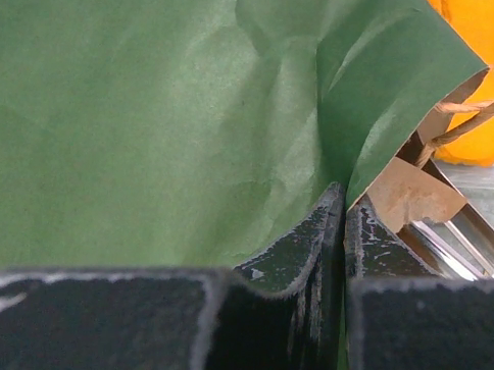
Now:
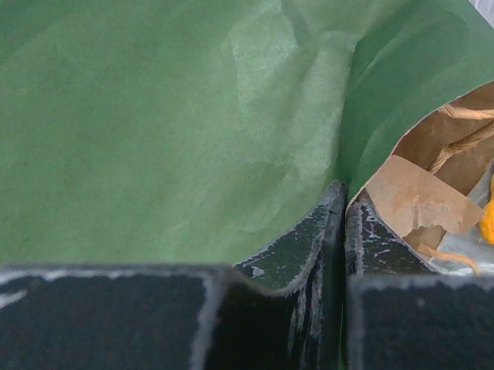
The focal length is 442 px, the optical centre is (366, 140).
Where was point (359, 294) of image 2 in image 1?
on the gripper
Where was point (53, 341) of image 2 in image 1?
on the gripper
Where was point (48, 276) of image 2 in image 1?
on the gripper
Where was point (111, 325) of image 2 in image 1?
on the gripper
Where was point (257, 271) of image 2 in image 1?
on the gripper
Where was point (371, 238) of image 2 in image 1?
on the gripper
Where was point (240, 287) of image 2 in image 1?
on the gripper
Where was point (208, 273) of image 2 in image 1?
on the gripper
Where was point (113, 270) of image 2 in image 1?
on the gripper
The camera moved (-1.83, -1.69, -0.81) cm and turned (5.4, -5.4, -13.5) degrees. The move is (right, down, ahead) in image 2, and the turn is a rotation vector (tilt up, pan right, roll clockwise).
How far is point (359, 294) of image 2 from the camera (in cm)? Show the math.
Same point in image 1: it moves with the camera, so can't triangulate
Estimated depth ≈ 3.3 cm
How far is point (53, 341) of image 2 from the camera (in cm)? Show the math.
Same point in image 1: it moves with the camera, so can't triangulate
Estimated depth ≈ 3.1 cm
